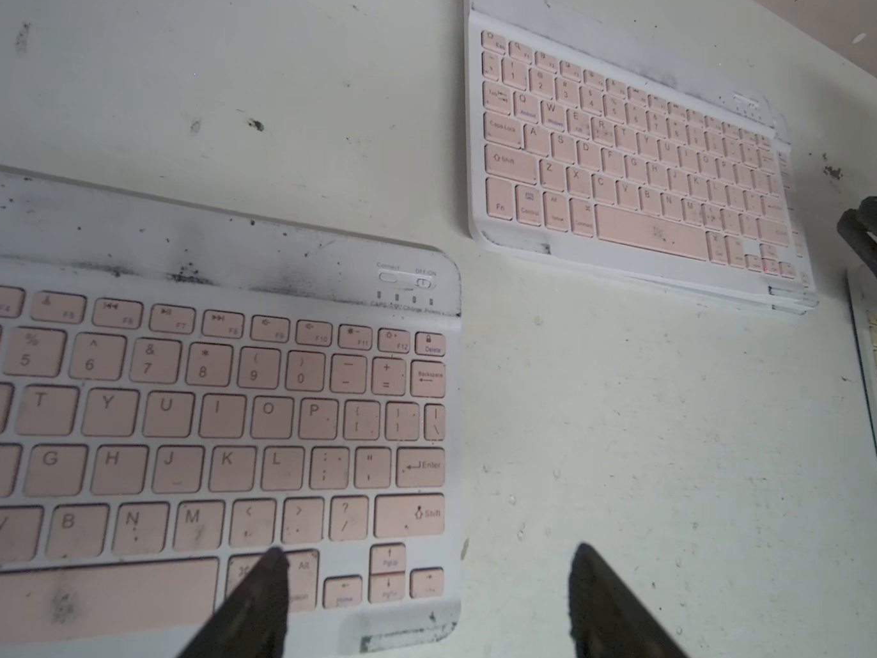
To center on the lone pink keypad, the arm must translate left.
In the pointing direction, the distance still to close between the jaws and the lone pink keypad is five centimetres.
